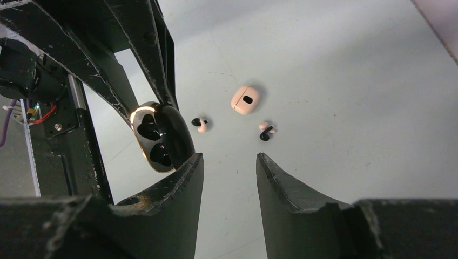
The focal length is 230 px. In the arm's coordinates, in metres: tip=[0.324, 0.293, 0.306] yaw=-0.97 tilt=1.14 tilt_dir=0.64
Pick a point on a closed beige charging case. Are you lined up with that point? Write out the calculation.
Closed beige charging case: pixel (245, 100)
Spot straight below the gripper: (242, 178)
Error right in the picture ≈ 0.007 m
Error up in the picture ≈ 0.144 m
Picture right, in the arm's axes = (cos(yaw), sin(yaw)) = (cos(-0.97), sin(-0.97)) = (0.565, -0.825)
Picture up, in the arm's axes = (-sin(yaw), cos(yaw)) = (0.825, 0.565)
Move = error right * picture right + error up * picture up = 0.007 * (0.565, -0.825) + 0.144 * (0.825, 0.565) = (0.123, 0.076) m
New position = tip + move = (0.324, 0.293) + (0.123, 0.076) = (0.447, 0.369) m
Distance to move = sqrt(0.123^2 + 0.076^2) = 0.145 m
Lined up (within 0.02 m)? 0.145 >= 0.02, so no
